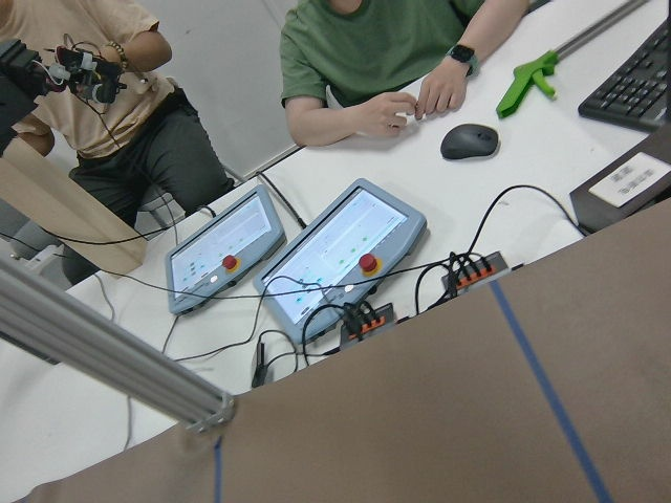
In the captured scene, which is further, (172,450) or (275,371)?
(275,371)

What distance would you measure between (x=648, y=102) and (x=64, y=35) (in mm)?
1399

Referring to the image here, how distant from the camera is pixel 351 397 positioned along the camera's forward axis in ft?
1.849

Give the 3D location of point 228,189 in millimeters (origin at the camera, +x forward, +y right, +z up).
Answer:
(1375, -308, 173)

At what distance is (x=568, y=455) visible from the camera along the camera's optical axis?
41.7 centimetres

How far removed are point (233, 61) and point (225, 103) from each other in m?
0.206

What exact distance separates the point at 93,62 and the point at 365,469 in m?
0.909

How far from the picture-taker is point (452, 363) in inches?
20.70

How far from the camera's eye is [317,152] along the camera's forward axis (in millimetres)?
1136

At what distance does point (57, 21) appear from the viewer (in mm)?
1303

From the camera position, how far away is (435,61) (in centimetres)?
118.1

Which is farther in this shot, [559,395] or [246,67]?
[246,67]

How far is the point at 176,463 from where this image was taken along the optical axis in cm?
63.8

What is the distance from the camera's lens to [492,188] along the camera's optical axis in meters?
0.790

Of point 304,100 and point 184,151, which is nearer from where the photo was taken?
point 304,100

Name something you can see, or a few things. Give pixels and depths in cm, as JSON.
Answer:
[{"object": "white desk", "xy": [524, 169], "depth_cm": 78.0}]

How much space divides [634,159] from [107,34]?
1.335 meters

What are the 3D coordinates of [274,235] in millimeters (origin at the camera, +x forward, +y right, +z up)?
(973, -126, 30)
